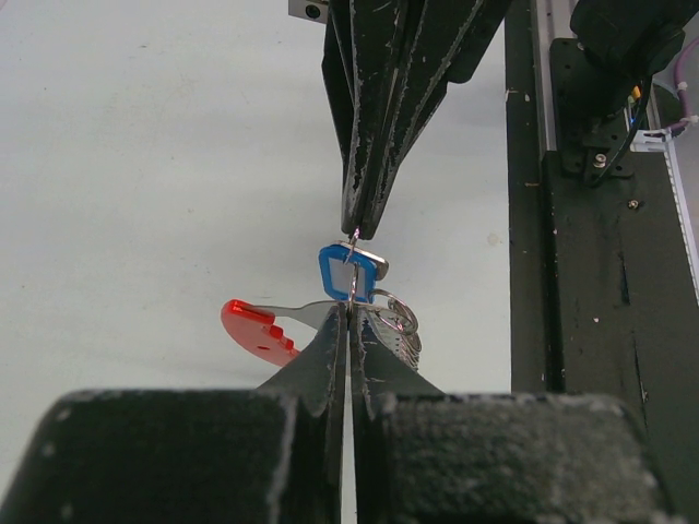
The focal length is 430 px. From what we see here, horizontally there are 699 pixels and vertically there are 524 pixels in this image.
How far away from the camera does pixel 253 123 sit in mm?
492

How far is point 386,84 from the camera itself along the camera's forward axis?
12.5cm

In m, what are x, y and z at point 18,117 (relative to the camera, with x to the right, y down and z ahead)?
(-0.409, -0.181, 0.516)

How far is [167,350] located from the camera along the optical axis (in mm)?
386

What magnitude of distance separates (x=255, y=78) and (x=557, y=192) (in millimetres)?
376

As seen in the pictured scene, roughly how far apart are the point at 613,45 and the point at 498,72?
15.5 centimetres

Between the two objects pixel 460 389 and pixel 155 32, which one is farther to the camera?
pixel 155 32

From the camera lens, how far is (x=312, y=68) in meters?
0.524

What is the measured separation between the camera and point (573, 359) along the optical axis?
0.357 meters

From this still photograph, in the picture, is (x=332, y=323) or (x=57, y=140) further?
(x=57, y=140)

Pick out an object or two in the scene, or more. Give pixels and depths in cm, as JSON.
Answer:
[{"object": "blue key", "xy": [347, 272], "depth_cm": 15.8}]

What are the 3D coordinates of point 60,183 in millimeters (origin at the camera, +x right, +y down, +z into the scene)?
(-327, -91, 472)

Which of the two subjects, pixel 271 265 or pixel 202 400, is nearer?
pixel 202 400

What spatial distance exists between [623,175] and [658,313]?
0.144m

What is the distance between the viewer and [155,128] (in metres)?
0.498

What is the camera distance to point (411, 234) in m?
0.420

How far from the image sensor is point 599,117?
445 millimetres

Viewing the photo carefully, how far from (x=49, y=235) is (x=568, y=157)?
546 mm
